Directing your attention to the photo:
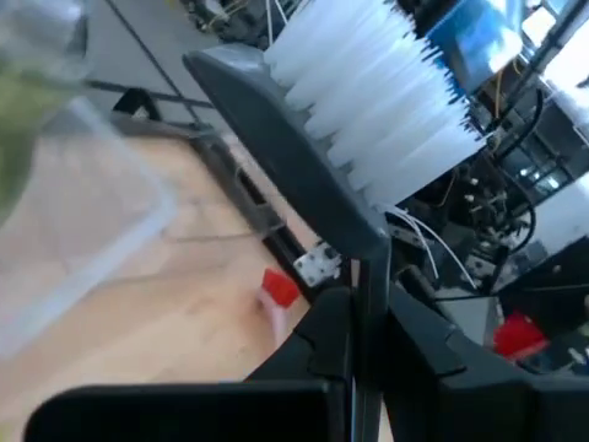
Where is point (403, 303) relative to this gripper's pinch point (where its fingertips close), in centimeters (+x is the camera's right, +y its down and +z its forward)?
(0.7, -0.2, -2.2)

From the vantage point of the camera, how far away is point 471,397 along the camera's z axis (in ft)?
0.151

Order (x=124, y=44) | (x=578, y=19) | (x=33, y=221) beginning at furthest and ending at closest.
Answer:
(x=578, y=19) > (x=124, y=44) > (x=33, y=221)

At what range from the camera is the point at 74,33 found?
0.715ft

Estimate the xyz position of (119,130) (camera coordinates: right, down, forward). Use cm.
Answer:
(-23.7, -12.2, 55.5)

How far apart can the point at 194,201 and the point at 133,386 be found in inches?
22.44

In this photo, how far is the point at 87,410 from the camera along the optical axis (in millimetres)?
37

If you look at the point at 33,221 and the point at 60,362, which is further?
the point at 33,221

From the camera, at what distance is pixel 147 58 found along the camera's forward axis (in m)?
2.786

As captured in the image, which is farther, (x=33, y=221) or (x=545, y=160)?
(x=545, y=160)

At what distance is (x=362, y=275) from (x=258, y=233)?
0.581 m

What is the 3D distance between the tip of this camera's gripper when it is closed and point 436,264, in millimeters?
310

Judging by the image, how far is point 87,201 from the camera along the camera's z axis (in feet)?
1.454

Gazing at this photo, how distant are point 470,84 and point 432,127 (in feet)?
4.955

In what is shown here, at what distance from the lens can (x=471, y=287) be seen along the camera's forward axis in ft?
1.317

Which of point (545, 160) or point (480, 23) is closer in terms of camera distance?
point (480, 23)

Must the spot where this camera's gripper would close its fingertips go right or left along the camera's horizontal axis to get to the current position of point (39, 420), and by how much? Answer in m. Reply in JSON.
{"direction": "left", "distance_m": 0.040}

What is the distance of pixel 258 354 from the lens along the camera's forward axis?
486 millimetres

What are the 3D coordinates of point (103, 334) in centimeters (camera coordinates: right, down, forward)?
(-17.0, 10.2, 36.3)

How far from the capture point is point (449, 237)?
383 millimetres

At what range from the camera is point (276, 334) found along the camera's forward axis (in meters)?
0.516

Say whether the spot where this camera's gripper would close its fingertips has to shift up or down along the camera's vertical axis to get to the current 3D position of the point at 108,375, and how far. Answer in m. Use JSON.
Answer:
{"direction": "down", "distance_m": 0.110}

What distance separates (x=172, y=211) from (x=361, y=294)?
242 mm

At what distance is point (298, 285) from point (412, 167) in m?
0.581

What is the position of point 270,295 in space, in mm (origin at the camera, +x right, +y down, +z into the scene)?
(-31, 100, 536)

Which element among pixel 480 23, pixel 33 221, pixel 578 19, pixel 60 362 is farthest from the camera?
pixel 578 19

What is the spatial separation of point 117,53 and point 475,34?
2227mm
